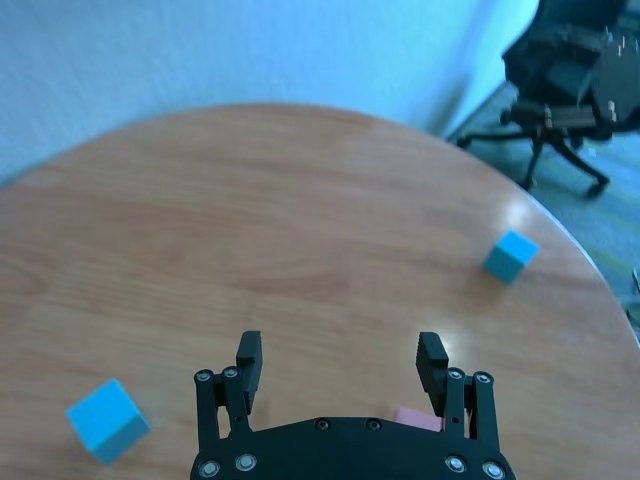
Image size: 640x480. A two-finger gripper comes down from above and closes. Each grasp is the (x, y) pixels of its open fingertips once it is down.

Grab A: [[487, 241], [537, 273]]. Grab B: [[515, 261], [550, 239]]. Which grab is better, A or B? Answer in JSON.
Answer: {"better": "A", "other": "finger_hits_object"}

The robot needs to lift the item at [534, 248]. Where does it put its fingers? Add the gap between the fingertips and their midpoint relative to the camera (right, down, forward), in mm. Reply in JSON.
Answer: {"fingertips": [[484, 246], [531, 280]], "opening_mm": 50, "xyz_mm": [175, 17, 355]}

